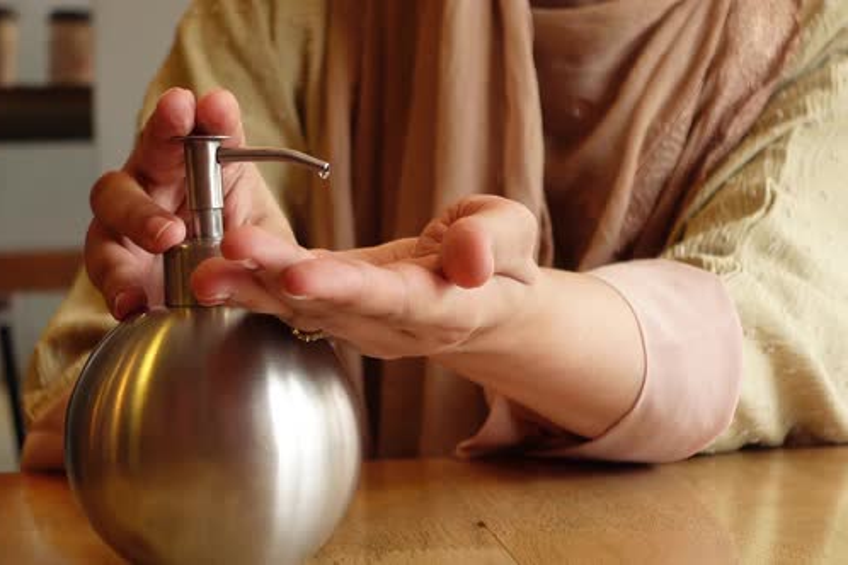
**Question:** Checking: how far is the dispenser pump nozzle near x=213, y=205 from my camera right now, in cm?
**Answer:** Roughly 87.6 centimetres.

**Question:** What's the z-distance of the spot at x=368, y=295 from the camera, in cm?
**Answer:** Its depth is about 82.0 centimetres.

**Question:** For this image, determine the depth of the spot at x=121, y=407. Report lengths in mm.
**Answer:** 843 millimetres from the camera.

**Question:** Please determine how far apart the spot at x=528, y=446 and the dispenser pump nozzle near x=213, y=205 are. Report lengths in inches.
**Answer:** Close to 15.1 inches.

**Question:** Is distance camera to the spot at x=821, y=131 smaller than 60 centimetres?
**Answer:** no

